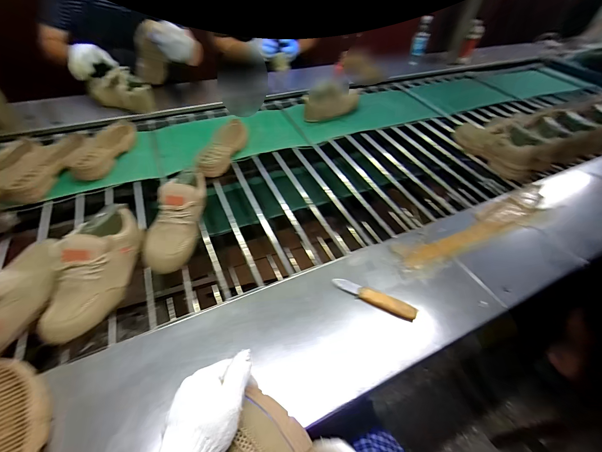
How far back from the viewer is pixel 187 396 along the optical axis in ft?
1.039

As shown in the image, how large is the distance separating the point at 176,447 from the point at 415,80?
159.9cm

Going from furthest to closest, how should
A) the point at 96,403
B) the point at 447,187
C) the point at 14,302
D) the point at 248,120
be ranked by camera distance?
the point at 248,120, the point at 447,187, the point at 14,302, the point at 96,403

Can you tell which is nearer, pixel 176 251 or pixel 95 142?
pixel 176 251

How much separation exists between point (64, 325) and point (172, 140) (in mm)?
660

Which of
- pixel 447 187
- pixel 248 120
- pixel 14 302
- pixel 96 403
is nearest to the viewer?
pixel 96 403

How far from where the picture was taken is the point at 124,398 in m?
0.415

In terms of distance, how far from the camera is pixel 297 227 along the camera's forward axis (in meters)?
0.702

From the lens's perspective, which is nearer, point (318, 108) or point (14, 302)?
point (14, 302)

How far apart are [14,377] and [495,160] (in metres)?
1.192

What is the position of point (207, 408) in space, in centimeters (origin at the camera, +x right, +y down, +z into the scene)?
(-10.1, 19.8, 30.3)

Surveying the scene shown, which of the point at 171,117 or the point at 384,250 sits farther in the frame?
the point at 171,117

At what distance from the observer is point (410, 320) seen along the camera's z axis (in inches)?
20.16

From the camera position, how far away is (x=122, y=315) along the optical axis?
731 mm

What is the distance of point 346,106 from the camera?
3.520ft

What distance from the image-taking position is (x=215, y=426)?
11.44 inches

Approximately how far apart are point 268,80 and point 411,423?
1.601 meters

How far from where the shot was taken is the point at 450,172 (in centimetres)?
89.6

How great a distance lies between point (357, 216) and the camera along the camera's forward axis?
122.8 cm

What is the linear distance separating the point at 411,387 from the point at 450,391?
138 millimetres

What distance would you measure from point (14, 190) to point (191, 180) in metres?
0.447

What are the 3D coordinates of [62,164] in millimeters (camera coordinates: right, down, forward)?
(-649, -168, 761)

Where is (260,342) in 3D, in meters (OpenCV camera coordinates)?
(-0.069, 0.199, 0.478)
